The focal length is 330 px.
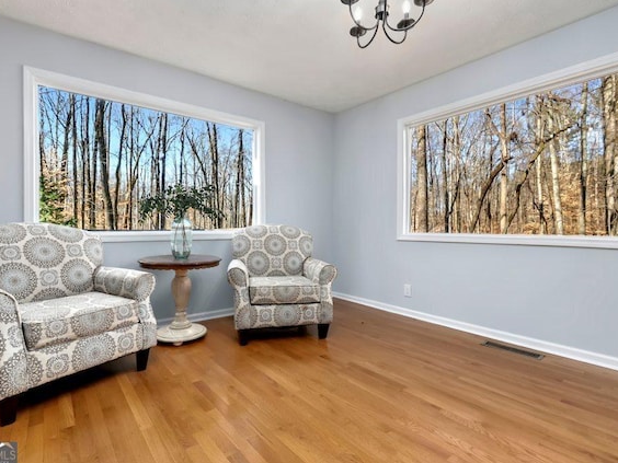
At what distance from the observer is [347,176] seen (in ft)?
13.5

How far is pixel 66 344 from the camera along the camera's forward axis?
1.71m

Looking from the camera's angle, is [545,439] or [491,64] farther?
[491,64]

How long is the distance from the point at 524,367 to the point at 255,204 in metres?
2.74

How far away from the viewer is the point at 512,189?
112 inches

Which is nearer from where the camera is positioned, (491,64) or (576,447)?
(576,447)

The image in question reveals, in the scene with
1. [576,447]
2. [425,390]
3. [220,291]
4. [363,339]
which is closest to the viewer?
[576,447]

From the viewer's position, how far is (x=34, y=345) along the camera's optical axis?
5.22ft

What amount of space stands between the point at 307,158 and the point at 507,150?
6.81ft

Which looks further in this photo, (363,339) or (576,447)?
(363,339)

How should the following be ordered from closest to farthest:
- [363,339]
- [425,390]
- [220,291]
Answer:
[425,390], [363,339], [220,291]

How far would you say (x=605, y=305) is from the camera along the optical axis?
2.33 meters

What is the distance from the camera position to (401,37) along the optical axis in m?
2.59

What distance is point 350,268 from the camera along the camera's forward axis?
410cm

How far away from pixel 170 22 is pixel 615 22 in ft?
9.88

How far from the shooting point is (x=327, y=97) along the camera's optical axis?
3.77 meters

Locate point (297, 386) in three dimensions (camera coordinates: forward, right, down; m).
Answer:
(1.92, -0.07, 0.90)

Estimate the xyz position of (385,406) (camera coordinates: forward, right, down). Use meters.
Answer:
(1.74, 0.39, 0.90)

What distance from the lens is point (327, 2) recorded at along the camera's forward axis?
2159 millimetres

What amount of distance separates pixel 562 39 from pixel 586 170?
3.16 ft

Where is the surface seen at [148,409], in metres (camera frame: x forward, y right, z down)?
(1.65, -0.81, 0.90)

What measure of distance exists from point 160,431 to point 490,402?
1.67 m

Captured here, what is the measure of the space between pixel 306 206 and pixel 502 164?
6.75 feet
